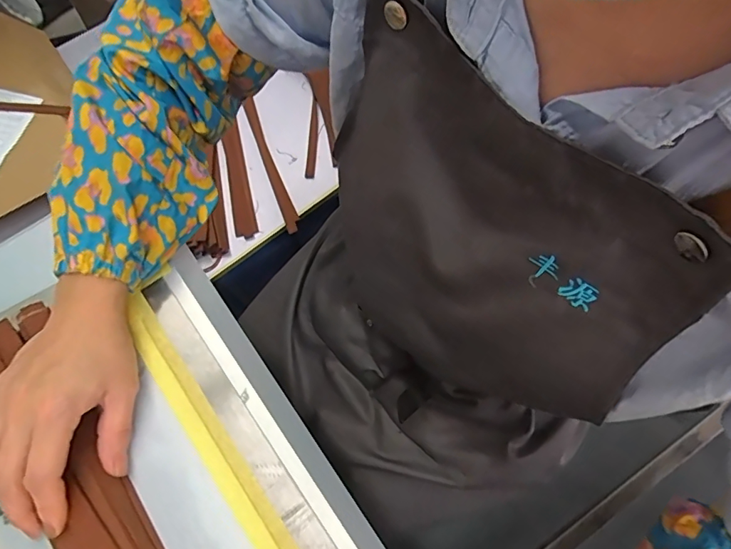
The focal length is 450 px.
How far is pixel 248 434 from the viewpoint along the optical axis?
32.0 cm

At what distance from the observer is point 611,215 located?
20.0 centimetres

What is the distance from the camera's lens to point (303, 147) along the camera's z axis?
0.81 meters

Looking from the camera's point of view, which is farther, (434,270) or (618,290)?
(434,270)

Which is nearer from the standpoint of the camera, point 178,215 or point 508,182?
point 508,182

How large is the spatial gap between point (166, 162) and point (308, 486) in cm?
26.4

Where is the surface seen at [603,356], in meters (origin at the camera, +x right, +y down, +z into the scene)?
(0.126, 0.043, 0.240)

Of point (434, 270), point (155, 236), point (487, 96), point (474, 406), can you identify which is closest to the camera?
point (487, 96)

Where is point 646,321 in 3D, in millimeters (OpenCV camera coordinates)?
(132, 22, 213)

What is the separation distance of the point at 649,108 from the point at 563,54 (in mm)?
48

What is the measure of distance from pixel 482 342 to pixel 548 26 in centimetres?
19.9

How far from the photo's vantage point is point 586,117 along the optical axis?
18.7 cm

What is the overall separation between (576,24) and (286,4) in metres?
0.19

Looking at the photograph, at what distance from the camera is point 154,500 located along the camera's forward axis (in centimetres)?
30.8

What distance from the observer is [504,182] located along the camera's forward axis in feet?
0.76

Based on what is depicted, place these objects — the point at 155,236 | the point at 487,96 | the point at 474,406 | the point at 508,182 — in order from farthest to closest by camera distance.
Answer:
1. the point at 474,406
2. the point at 155,236
3. the point at 508,182
4. the point at 487,96

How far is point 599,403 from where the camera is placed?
10.30 inches

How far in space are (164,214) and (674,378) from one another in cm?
33.9

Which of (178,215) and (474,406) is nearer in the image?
(178,215)

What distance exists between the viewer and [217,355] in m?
0.34

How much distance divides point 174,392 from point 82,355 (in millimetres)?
67

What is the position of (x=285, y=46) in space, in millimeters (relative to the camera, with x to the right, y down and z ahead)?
(-54, -153, 306)

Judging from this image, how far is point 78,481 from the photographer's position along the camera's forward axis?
292 millimetres
